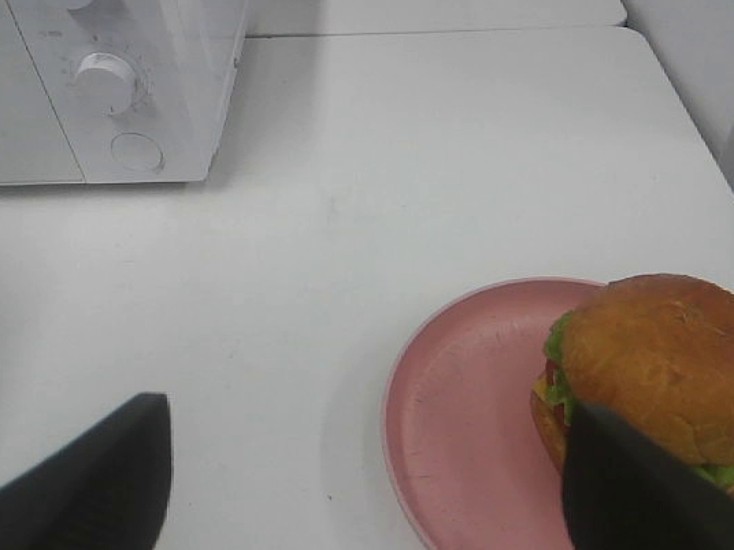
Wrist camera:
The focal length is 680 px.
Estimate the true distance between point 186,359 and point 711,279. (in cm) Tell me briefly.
They're about 34.9 cm apart.
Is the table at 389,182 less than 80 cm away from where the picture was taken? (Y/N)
Y
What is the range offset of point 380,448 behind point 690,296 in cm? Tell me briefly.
It's 7.2 cm deeper.
